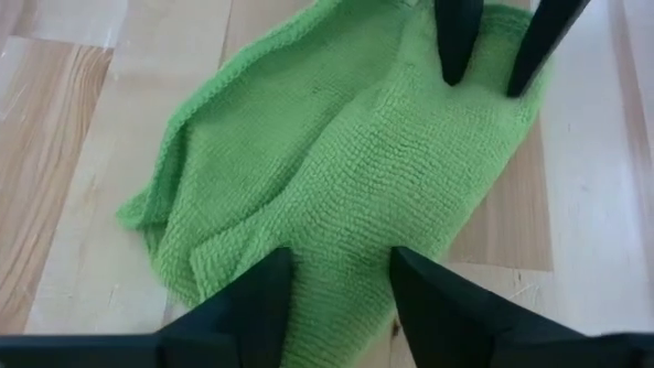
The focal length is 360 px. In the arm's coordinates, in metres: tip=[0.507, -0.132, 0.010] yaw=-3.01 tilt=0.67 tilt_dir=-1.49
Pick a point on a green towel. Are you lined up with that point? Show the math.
Green towel: pixel (334, 158)
Going straight down, the gripper lands at: (335, 266)
Gap right in the picture: about 0.001 m
Gap up in the picture: about 0.036 m
Picture right, in the arm's axes = (cos(yaw), sin(yaw)) = (cos(-3.01), sin(-3.01)) = (-0.991, -0.131)
Picture up, in the arm's axes = (-sin(yaw), cos(yaw)) = (0.131, -0.991)
Move = gap right * picture right + gap up * picture up = 0.001 * (-0.991, -0.131) + 0.036 * (0.131, -0.991) = (0.004, -0.036) m
New position = tip + move = (0.507, -0.132) + (0.004, -0.036) = (0.511, -0.168) m
Distance to move = sqrt(0.004^2 + (-0.036)^2) = 0.036 m
Lined up (within 0.02 m)? 0.036 >= 0.02, so no
